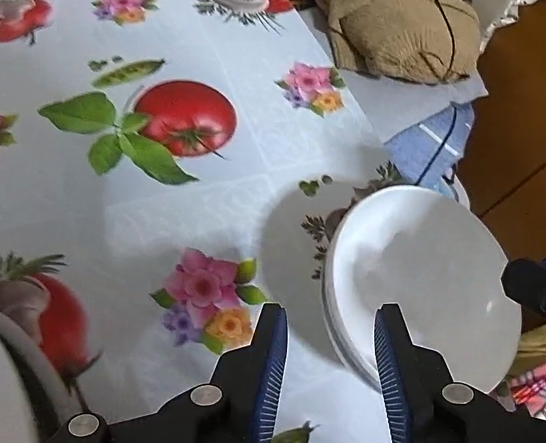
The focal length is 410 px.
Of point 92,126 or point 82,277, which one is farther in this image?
point 92,126

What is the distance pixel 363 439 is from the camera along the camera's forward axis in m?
0.188

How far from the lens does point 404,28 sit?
487 mm

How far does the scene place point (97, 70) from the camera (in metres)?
0.252

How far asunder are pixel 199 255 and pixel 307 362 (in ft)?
0.259

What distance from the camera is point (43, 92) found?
0.231 meters

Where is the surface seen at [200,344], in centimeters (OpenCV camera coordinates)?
(-3.6, 6.0, 19.1)

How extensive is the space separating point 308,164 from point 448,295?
122mm

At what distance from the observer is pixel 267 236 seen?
23.0 centimetres

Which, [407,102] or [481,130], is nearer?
[407,102]

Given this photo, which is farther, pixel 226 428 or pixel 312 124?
pixel 312 124

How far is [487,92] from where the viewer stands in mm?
771

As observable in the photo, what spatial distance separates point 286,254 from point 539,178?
0.800 m

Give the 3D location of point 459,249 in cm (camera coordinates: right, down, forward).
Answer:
(9.8, 1.5, 20.0)

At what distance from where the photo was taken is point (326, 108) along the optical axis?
293 millimetres

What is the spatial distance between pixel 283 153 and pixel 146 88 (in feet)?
0.339

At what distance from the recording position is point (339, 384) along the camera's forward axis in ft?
0.656

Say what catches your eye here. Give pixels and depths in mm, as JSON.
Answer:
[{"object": "tomato-and-flower cloth", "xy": [64, 86], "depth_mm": 237}]
